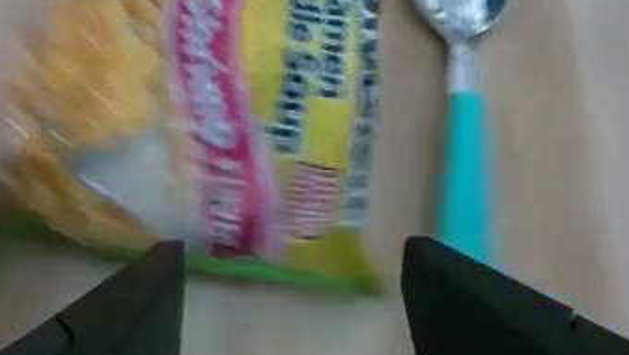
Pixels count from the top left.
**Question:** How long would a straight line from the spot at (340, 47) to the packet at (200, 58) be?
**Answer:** 3.7 cm

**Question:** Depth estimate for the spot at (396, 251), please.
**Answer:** 18.6 cm

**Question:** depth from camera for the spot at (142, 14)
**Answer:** 15.0 cm

